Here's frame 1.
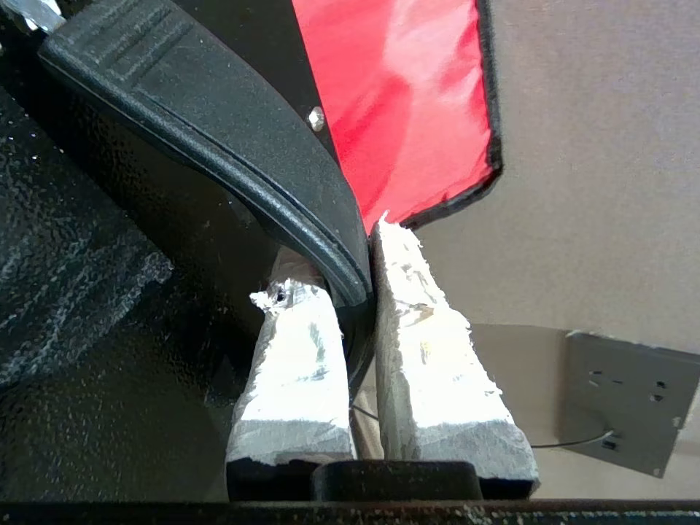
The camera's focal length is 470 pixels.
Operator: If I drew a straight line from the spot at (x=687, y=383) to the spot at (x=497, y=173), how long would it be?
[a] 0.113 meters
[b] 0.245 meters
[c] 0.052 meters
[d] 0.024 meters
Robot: [b]
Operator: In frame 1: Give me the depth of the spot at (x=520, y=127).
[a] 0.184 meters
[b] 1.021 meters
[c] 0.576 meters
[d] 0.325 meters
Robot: [d]
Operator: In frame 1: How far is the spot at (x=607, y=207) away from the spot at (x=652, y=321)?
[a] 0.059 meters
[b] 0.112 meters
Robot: [b]
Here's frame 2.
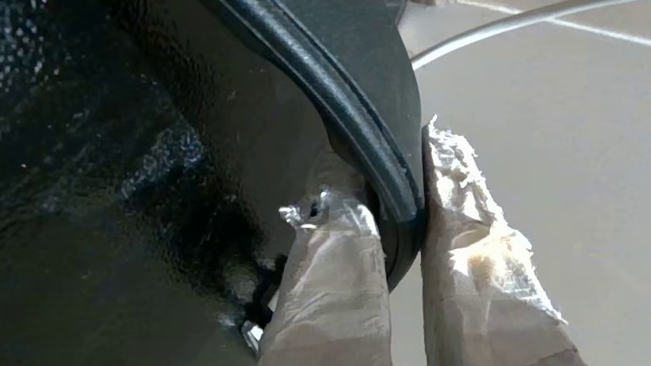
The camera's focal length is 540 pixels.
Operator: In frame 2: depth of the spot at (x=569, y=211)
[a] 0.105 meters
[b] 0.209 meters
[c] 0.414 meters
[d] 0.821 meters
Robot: [c]
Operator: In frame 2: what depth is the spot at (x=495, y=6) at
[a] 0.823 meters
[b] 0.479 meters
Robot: [b]
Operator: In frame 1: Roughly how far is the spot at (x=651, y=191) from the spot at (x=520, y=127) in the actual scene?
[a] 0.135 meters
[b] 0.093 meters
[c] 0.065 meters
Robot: [b]
